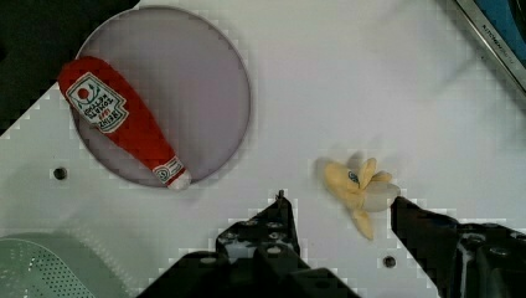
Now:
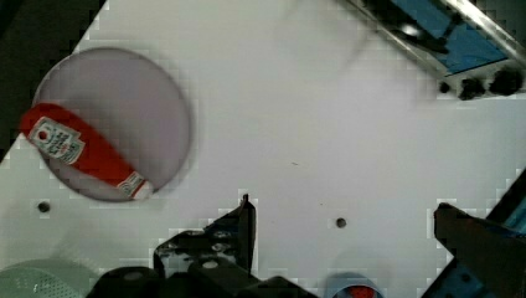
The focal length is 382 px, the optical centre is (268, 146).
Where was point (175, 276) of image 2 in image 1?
on the gripper
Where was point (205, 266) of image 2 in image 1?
on the gripper
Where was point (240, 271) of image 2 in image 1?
on the gripper
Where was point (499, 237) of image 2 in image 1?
on the gripper
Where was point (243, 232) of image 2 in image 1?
on the gripper
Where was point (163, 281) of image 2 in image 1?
on the gripper
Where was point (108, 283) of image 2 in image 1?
on the gripper
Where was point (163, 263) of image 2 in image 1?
on the gripper
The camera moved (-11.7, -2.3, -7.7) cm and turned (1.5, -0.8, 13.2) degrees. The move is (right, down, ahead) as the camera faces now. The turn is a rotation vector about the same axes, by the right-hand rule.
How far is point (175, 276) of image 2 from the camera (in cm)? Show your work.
In image 1: it moves with the camera, so can't triangulate
Depth by eye ~ 10.4 cm
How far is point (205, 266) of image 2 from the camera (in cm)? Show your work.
In image 1: it moves with the camera, so can't triangulate
Depth by eye ~ 10.0 cm
